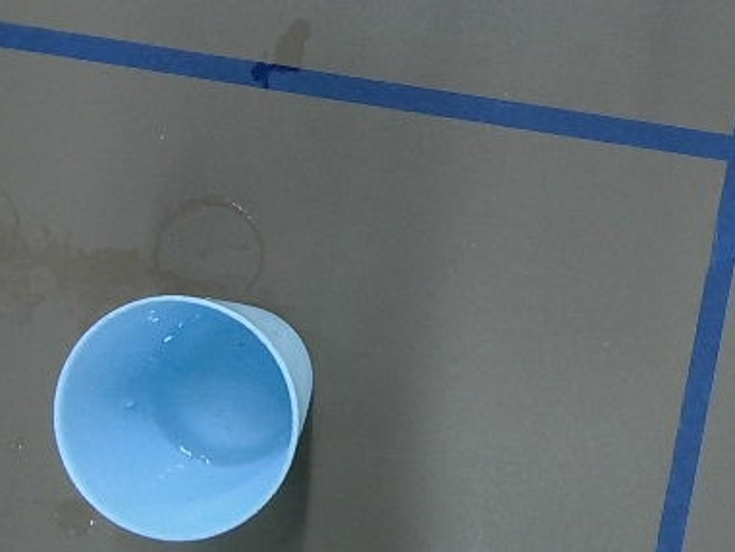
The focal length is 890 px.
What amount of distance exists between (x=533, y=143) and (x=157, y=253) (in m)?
0.157

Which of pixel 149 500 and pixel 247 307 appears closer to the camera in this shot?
pixel 149 500

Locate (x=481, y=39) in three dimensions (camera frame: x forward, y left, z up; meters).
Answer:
(0.347, -0.045, 0.093)

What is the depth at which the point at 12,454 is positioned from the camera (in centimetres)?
37.7

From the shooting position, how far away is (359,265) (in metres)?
0.356

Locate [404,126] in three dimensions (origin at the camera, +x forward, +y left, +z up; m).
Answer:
(0.352, -0.015, 0.059)

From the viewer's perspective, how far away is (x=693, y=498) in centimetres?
34.6

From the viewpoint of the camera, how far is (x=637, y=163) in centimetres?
34.2

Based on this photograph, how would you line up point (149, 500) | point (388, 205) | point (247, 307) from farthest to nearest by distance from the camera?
1. point (388, 205)
2. point (247, 307)
3. point (149, 500)

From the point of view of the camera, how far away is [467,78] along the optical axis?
1.141 feet

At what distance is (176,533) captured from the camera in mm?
283

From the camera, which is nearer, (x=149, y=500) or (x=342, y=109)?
(x=149, y=500)

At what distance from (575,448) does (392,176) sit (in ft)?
0.428

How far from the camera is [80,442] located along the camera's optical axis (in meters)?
0.297

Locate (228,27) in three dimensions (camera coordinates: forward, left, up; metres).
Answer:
(0.357, 0.055, 0.099)

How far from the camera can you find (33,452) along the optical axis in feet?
1.232

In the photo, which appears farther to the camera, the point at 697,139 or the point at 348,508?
the point at 348,508

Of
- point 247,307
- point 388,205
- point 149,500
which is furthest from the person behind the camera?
point 388,205

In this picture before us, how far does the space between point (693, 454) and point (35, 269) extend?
275mm

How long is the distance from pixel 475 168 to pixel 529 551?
6.08 inches

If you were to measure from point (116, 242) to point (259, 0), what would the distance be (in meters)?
0.113

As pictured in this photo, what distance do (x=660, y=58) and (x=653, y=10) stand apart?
0.019 m

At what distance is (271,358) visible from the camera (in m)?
0.358
